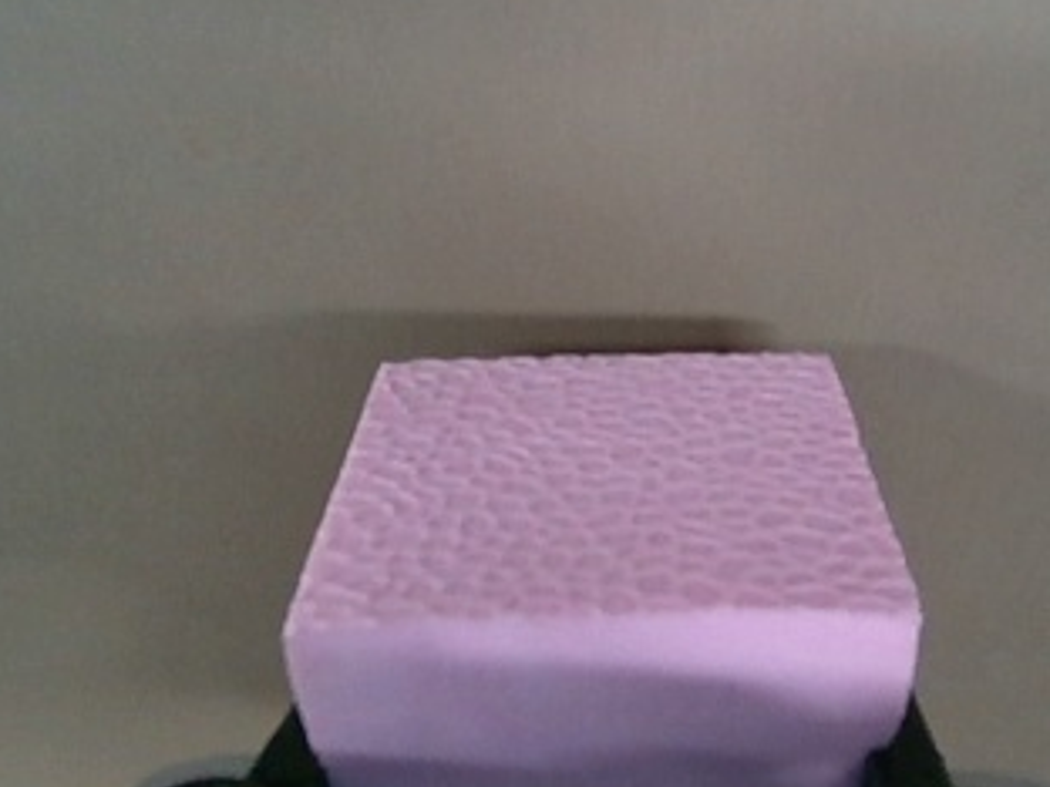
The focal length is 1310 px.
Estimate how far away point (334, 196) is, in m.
0.185
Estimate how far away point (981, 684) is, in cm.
20.7
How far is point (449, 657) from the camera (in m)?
0.115
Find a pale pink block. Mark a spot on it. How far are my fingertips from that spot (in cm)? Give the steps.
Where the fingertips would meet: at (618, 739), depth ~ 16.4 cm
Pale pink block: at (604, 627), depth ~ 11.5 cm
Ahead = object depth - fingertip depth = 11.5 - 16.4 = -4.9 cm
Right of the fingertips ~ 0.2 cm
Down from the fingertips ~ -2.9 cm
Total distance = sqrt(ahead**2 + right**2 + down**2) = sqrt((-4.9)**2 + 0.2**2 + (-2.9)**2) = 5.7 cm
